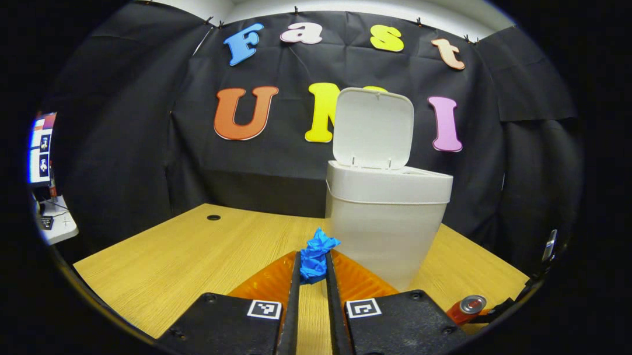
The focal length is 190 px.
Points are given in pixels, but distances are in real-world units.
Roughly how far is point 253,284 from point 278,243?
0.439m

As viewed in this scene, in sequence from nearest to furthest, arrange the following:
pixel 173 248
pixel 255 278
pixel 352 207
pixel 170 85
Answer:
pixel 255 278 < pixel 352 207 < pixel 173 248 < pixel 170 85

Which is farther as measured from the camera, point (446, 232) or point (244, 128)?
point (244, 128)

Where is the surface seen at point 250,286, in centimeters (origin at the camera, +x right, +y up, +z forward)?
(-3.7, -7.1, 8.5)

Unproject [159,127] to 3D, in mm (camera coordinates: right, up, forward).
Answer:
(-684, 243, 571)

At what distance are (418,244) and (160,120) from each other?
38.85 inches

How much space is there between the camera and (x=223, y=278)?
0.300 meters

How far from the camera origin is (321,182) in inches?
28.11

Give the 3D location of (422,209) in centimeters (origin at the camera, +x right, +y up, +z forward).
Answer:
(14.8, -5.1, 22.7)

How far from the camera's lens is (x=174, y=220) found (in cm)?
49.5

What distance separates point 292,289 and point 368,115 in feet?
1.272

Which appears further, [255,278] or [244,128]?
[244,128]

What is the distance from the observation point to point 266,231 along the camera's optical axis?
1.846 feet

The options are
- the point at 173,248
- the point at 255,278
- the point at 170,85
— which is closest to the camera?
the point at 255,278

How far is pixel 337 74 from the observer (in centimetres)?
68.0

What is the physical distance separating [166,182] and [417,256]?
0.949 metres

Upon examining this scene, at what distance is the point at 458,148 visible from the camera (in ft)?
2.091

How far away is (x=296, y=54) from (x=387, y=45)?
452mm

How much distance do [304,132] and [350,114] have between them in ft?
1.170

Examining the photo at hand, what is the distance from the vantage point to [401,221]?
0.764ft

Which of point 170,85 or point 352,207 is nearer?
point 352,207

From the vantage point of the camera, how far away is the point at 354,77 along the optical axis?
0.677 meters

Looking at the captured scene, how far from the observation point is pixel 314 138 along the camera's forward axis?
71.0 centimetres
